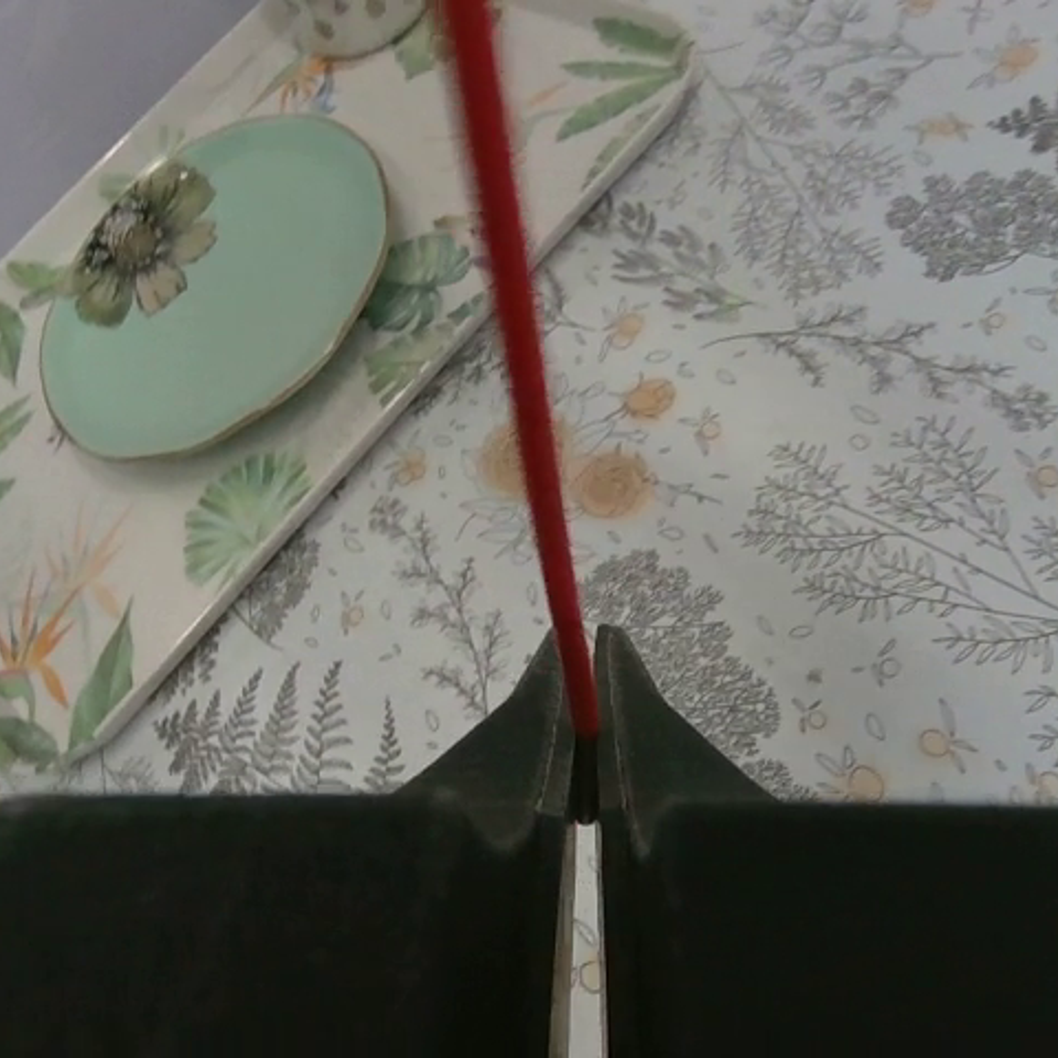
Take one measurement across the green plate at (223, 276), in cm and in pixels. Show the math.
True size ≈ 19.5 cm
Opposite edges: (68, 434), (361, 141)
Size in pixels = √((361 − 68)² + (434 − 141)²) = 414 px
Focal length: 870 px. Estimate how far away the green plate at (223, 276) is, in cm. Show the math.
Distance = focal length × true size / size in pixels = 870 × 19.5 / 414 = 41.0 cm
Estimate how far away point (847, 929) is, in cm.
3.1
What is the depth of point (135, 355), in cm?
42.6
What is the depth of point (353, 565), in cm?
35.8
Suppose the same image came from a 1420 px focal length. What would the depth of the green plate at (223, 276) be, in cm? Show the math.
Distance = focal length × true size / size in pixels = 1420 × 19.5 / 414 = 66.9 cm
